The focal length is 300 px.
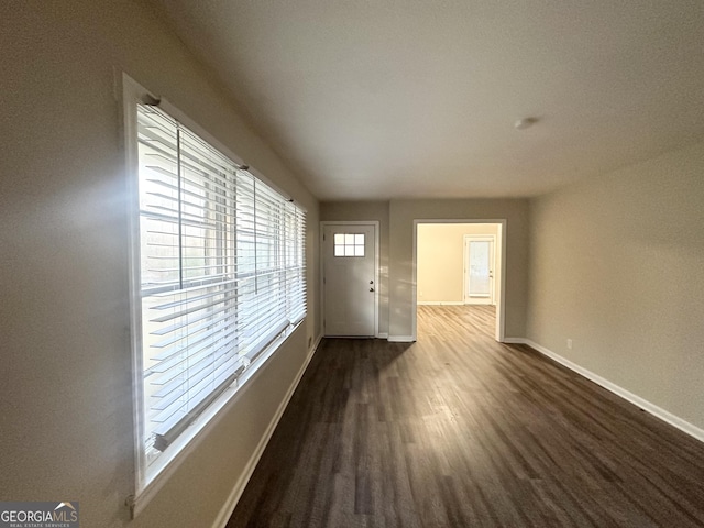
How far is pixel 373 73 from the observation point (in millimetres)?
1454

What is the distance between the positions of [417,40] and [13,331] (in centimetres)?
157

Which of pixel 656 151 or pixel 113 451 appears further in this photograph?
pixel 656 151

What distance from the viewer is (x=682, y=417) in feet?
8.04

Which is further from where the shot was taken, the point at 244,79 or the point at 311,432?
the point at 311,432

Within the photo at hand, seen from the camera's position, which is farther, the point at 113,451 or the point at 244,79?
the point at 244,79

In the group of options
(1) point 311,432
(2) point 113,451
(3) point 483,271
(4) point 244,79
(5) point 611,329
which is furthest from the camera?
(3) point 483,271

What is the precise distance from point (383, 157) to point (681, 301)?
2.73 m

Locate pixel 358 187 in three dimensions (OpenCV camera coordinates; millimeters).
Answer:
(78, -988, 3895)

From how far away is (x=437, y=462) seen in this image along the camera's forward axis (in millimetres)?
2049

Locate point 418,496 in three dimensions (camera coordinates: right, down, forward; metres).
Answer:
(0.39, 1.36, 1.76)

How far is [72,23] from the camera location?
0.78 meters

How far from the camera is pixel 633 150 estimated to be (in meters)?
2.49

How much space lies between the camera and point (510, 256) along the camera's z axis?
473 centimetres

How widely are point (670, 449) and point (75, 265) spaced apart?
3.60m

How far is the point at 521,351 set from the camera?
14.5 ft

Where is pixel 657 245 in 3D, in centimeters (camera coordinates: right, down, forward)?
(269, -16, 265)

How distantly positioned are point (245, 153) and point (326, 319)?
3647 millimetres

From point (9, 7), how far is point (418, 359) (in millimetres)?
4260

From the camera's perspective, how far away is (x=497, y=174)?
3.24 meters

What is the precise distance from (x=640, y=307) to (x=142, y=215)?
3867 mm

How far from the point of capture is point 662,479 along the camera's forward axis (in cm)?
191

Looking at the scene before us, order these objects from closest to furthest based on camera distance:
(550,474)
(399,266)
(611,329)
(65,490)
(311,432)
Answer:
(65,490)
(550,474)
(311,432)
(611,329)
(399,266)
